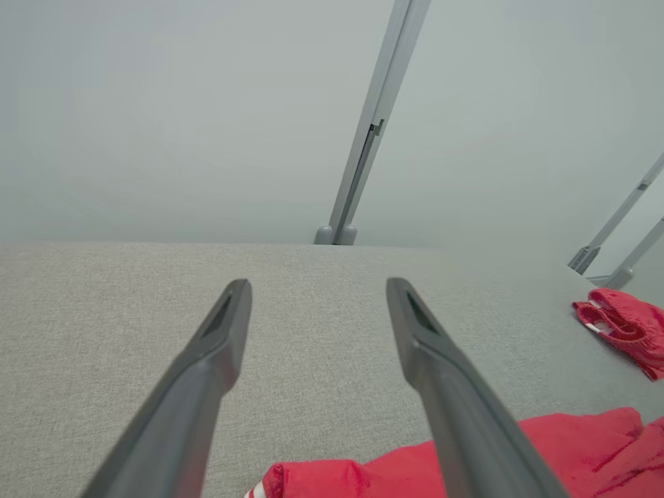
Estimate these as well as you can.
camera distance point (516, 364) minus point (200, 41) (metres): -0.098
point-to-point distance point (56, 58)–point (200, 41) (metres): 0.197
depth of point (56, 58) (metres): 0.439
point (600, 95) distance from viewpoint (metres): 0.795
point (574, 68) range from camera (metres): 0.729
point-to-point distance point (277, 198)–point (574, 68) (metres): 0.712
